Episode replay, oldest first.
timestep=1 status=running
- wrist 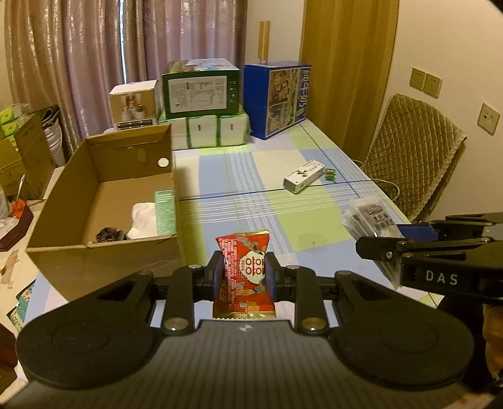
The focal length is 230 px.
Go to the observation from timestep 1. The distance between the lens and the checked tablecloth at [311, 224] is 45.5 cm.
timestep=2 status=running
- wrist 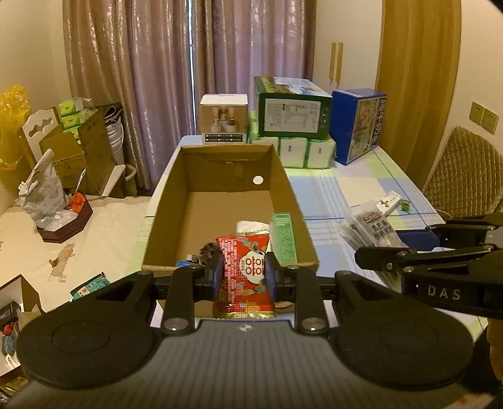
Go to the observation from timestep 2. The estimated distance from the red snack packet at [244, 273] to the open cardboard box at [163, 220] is 25.6 cm.
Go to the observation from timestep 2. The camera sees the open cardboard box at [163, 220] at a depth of 36.5 cm.
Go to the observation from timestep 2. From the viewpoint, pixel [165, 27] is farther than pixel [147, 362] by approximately 113.6 cm.
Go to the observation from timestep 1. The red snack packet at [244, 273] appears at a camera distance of 14.7 cm.
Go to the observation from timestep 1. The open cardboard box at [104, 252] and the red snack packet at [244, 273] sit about 17.5 cm from each other.
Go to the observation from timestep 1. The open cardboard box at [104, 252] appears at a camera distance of 22.4 cm.
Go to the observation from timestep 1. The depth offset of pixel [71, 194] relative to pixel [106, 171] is -14.8 cm.
